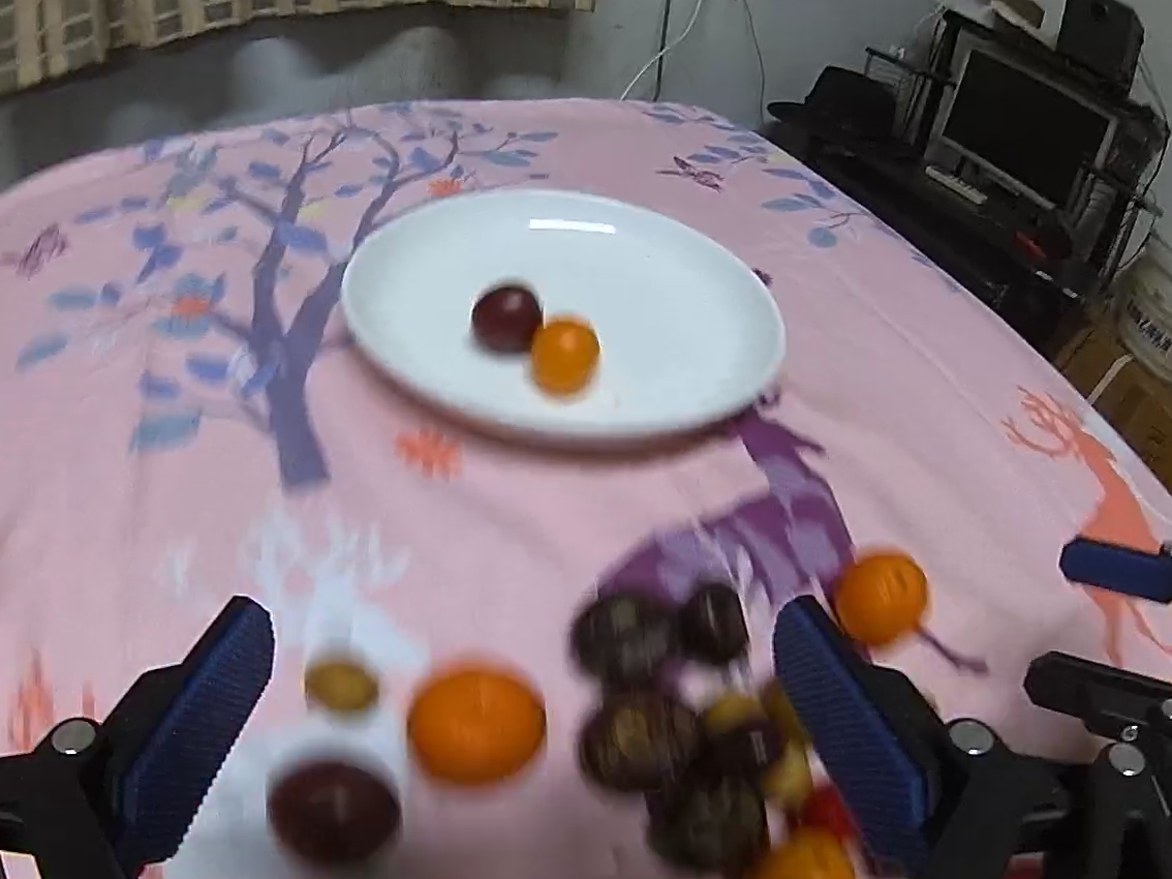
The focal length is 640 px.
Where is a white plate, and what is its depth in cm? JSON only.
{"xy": [687, 326], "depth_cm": 38.6}
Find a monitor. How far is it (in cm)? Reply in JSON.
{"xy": [1009, 120], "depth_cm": 102.1}
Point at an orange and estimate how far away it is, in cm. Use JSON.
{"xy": [475, 718], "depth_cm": 17.7}
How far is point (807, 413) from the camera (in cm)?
34.1
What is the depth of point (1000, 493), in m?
0.302
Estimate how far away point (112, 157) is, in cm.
51.6
